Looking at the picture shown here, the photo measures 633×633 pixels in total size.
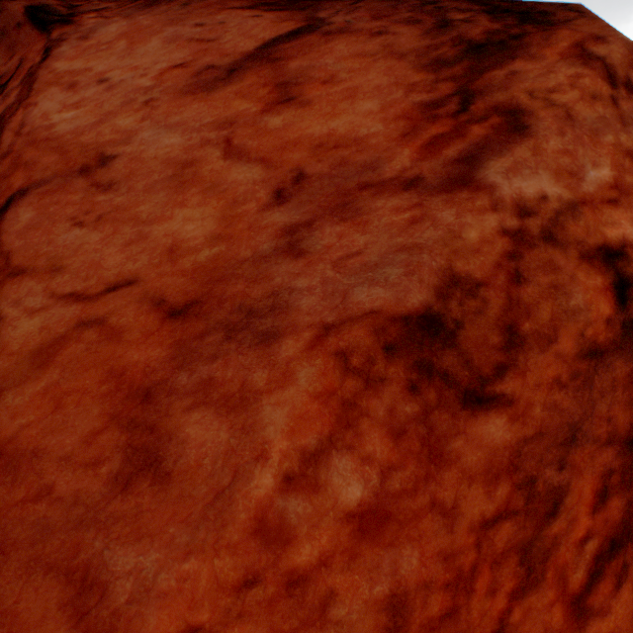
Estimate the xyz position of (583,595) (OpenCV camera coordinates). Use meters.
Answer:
(1.44, 1.51, 1.71)

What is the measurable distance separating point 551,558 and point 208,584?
5.62ft

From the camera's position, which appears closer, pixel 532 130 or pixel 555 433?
pixel 555 433

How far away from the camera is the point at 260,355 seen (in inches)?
64.2

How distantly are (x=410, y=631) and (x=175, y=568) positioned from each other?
106 centimetres

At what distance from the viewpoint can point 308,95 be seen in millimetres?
2512

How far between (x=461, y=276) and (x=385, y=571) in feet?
4.73

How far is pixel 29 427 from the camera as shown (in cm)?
169

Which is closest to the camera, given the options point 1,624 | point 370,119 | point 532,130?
point 1,624

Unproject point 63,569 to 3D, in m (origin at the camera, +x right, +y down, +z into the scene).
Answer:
(-1.09, 1.09, 1.37)

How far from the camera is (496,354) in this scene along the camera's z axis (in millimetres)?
1578

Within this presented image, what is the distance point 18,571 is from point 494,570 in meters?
2.19

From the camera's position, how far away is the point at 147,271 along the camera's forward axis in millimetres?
2018

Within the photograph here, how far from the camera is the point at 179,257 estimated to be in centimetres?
202

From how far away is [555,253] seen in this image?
1747 millimetres

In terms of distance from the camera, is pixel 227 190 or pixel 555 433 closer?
pixel 555 433

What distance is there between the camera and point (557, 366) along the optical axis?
1.66 m

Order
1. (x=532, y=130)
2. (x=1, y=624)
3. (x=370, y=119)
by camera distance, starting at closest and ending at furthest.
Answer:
(x=1, y=624), (x=532, y=130), (x=370, y=119)

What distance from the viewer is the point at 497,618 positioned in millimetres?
1550

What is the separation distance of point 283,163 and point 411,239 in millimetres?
1100

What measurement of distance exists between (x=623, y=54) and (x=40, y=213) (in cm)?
434

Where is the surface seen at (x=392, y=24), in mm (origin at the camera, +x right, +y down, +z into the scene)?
(658, -2543, 2754)
